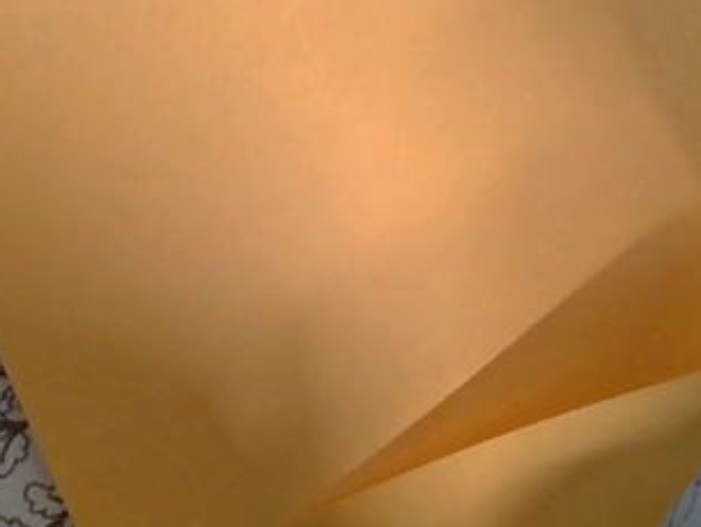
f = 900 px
distance camera to point [458, 346] (centimeters):
10.0
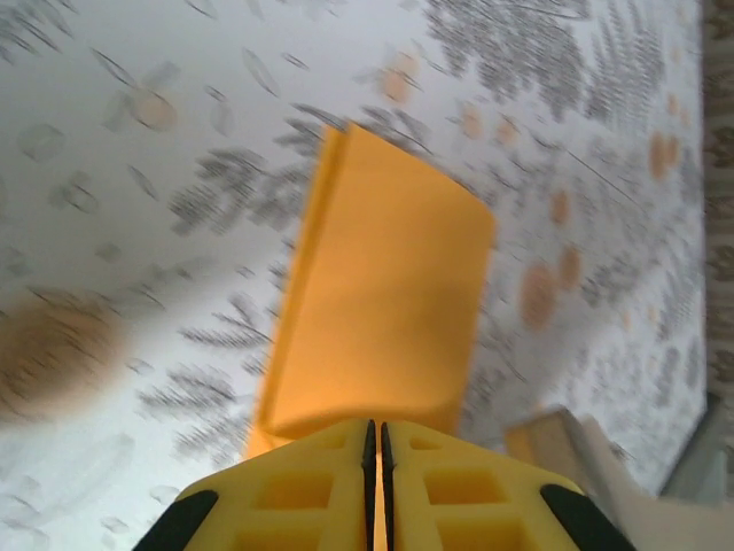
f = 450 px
distance camera to point [623, 501] (centimeters):
11.0
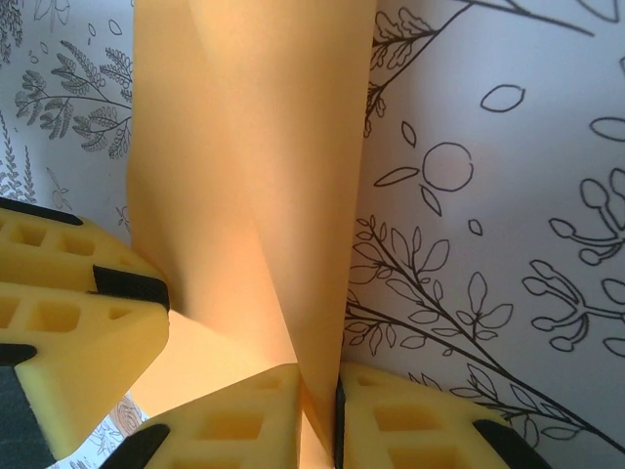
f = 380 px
distance camera to point [519, 390] (centimeters):
6.9
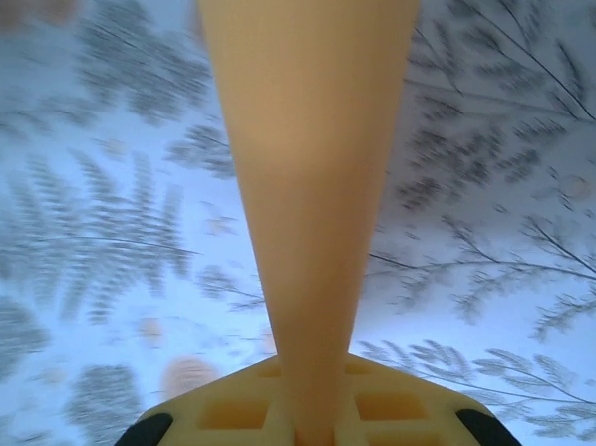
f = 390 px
distance camera to point [6, 252] (centimeters):
24.1
